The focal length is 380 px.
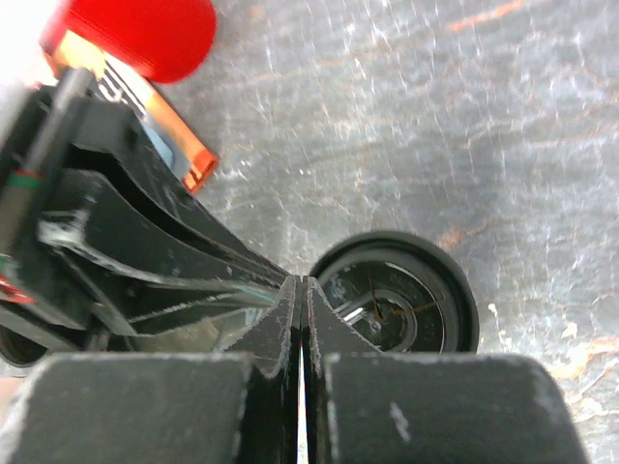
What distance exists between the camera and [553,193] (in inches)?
10.25

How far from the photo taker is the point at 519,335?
260 mm

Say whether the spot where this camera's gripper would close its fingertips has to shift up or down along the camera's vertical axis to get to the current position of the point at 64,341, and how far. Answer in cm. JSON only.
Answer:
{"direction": "down", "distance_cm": 2.1}

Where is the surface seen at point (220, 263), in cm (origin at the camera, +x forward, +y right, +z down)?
(15.2, -3.5, 1.2)

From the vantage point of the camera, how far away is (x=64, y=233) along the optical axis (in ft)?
0.318

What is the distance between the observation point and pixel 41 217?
0.322 feet

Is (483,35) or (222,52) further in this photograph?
(222,52)

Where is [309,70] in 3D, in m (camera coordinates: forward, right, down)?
(0.339, 0.001, -0.147)

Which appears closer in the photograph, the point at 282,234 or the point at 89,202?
the point at 89,202

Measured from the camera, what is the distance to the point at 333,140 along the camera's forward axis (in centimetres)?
32.4

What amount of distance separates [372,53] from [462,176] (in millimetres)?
130

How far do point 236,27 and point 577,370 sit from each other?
406 mm

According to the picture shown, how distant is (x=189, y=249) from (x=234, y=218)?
0.213 meters

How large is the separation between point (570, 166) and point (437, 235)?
0.099 meters

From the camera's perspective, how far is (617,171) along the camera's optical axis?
0.248 meters

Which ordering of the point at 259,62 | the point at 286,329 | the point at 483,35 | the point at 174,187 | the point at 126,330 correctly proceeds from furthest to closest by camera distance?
1. the point at 259,62
2. the point at 483,35
3. the point at 126,330
4. the point at 174,187
5. the point at 286,329

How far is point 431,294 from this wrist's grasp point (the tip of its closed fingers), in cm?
6.0

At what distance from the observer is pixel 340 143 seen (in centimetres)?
32.1

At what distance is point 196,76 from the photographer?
386 millimetres

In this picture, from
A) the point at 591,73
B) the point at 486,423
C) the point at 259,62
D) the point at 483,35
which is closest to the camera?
the point at 486,423

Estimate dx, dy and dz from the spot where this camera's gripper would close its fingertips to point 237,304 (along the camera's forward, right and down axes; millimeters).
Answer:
(33, -32, 14)

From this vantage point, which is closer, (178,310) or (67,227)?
(67,227)

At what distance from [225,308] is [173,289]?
3.0 cm

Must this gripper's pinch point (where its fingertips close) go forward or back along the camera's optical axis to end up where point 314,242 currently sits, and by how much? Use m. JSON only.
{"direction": "forward", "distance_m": 0.172}

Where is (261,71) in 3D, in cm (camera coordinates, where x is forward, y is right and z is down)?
(35.8, -4.4, -15.4)

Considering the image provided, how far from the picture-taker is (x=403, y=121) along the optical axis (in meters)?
0.304
